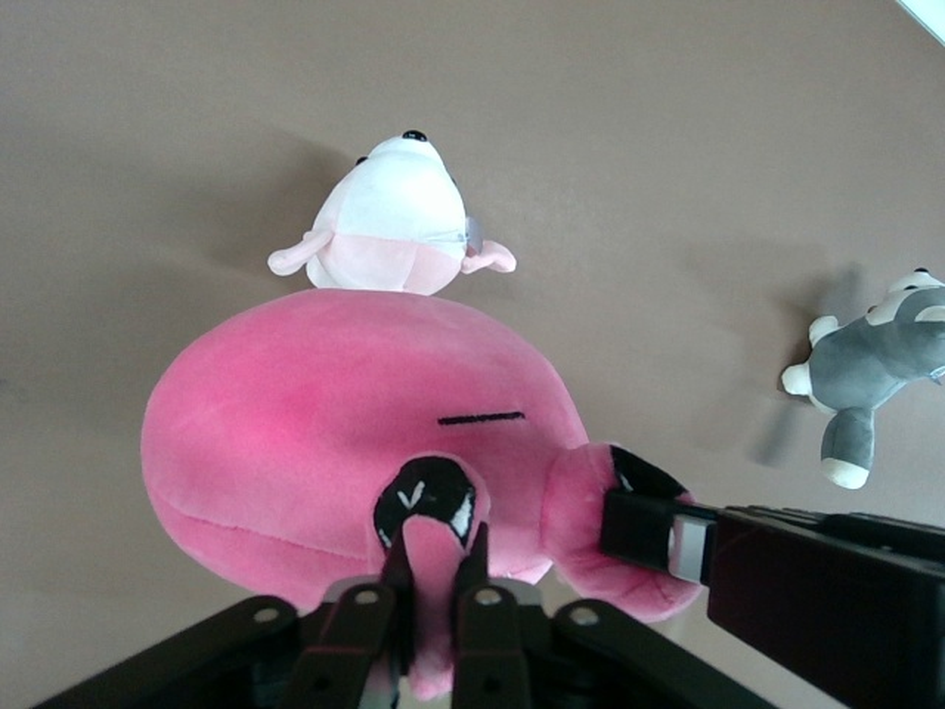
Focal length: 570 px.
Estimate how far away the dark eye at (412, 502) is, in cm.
15.1
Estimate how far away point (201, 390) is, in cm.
19.0
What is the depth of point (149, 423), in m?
0.191
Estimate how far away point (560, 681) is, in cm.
10.7
